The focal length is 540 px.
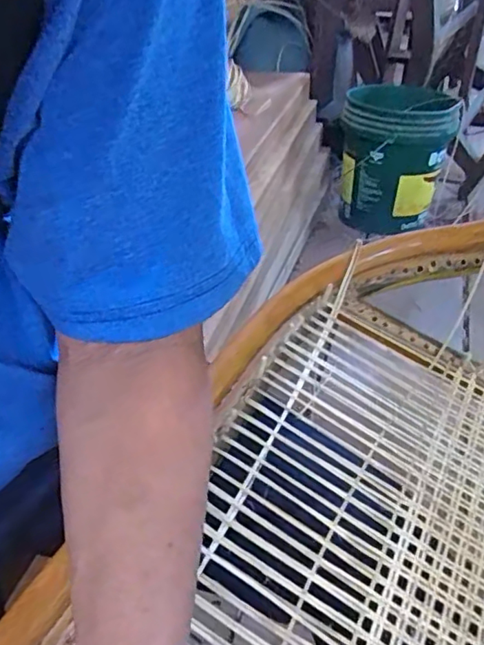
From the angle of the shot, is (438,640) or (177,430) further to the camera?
(438,640)

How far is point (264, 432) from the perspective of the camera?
1.321ft

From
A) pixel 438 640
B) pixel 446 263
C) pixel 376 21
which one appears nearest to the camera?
pixel 438 640

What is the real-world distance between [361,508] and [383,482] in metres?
0.030

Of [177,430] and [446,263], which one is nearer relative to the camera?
[177,430]

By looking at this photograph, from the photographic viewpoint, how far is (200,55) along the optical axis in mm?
239

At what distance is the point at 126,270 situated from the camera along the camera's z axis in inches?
10.22

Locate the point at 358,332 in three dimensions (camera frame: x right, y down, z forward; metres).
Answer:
(0.107, 0.009, 0.500)

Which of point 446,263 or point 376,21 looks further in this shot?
point 376,21

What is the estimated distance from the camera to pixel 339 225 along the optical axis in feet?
5.379

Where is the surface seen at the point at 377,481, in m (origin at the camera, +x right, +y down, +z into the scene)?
(0.101, 0.118, 0.398)

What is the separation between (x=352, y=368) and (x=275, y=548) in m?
0.181

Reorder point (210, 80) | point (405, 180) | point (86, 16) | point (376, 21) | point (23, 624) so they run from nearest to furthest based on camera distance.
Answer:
1. point (86, 16)
2. point (210, 80)
3. point (23, 624)
4. point (405, 180)
5. point (376, 21)

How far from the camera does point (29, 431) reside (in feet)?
1.008

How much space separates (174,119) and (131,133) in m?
0.022

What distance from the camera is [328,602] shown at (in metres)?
0.331

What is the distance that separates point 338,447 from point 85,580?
228 millimetres

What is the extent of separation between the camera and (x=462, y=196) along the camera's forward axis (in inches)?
67.39

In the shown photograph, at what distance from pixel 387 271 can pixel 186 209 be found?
12.85 inches

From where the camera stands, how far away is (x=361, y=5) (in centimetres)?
224.4

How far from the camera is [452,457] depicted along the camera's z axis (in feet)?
1.405

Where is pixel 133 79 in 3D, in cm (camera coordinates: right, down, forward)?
(-4.3, -9.5, 21.8)

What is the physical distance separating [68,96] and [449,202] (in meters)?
1.691
